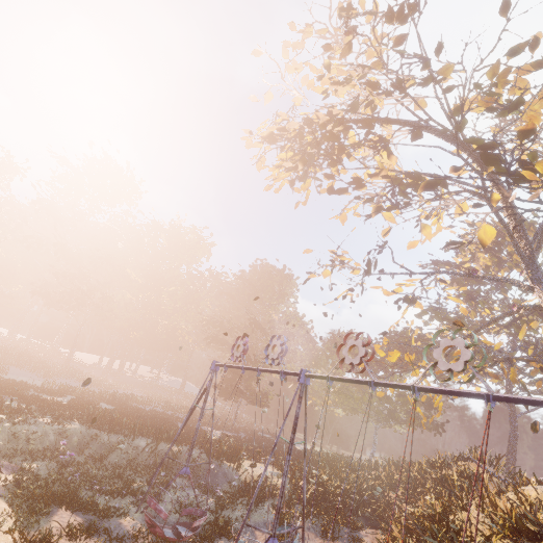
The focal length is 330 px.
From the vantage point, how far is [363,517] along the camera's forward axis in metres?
18.7

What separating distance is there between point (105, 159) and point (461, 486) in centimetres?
7450

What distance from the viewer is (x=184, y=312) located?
2504 inches

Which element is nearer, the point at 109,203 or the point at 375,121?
the point at 375,121

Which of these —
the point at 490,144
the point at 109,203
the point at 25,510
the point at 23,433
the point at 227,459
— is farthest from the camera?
the point at 109,203

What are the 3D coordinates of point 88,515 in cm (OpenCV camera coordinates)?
(-621, 829, 1042)

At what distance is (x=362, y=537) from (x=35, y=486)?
571 inches

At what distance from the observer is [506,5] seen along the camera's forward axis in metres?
12.9

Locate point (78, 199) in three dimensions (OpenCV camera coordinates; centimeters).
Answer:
(-3882, -1426, 6534)

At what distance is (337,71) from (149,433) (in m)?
24.0

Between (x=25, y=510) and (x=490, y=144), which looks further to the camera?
(x=490, y=144)

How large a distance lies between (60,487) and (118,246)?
186ft

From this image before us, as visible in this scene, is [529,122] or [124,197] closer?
[529,122]

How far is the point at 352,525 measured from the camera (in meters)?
16.2

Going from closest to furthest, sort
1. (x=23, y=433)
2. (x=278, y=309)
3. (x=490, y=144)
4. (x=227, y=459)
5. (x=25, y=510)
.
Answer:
(x=25, y=510), (x=490, y=144), (x=23, y=433), (x=227, y=459), (x=278, y=309)

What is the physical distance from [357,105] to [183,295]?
53.7 metres

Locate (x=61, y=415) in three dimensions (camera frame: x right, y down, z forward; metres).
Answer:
(-12.80, 8.81, 19.00)

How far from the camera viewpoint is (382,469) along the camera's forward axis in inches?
1019

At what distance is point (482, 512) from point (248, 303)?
47605 millimetres

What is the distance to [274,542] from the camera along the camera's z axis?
8328mm

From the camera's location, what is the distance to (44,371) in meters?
40.7

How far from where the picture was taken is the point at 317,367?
59362 millimetres

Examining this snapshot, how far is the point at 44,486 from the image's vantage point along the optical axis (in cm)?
1136
